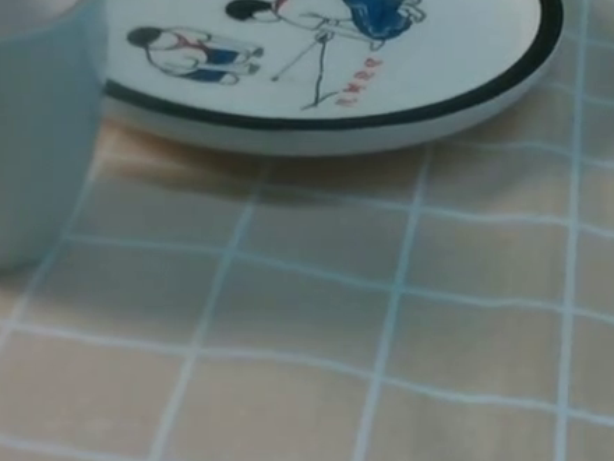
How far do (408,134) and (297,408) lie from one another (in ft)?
0.34

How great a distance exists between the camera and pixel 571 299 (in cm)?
35.0

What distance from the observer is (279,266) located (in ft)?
1.17

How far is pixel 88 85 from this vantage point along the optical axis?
0.33 metres

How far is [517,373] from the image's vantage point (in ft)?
1.06

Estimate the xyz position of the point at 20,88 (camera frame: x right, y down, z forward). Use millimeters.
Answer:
(-66, -32, 307)

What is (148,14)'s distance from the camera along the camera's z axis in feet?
1.51

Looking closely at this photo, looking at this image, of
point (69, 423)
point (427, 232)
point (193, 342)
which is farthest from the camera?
point (427, 232)

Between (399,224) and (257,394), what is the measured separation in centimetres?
8.4

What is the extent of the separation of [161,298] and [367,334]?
5.7cm

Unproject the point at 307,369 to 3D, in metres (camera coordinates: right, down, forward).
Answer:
(0.000, 0.036, 0.324)

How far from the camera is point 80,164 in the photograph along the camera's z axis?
0.34m

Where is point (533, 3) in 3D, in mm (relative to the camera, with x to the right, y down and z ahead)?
(80, -79, 447)

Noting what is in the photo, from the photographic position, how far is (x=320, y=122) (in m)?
0.38

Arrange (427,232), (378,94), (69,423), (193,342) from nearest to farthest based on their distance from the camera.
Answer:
(69,423) → (193,342) → (427,232) → (378,94)

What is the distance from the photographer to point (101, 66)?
1.086 feet

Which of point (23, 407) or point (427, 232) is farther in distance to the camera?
point (427, 232)

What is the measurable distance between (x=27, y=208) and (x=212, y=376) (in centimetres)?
6.4

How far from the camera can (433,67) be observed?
0.44 m

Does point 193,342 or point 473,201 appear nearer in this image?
point 193,342

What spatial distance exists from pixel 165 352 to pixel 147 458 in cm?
3.7

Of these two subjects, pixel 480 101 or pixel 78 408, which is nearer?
pixel 78 408

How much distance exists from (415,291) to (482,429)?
2.20 inches
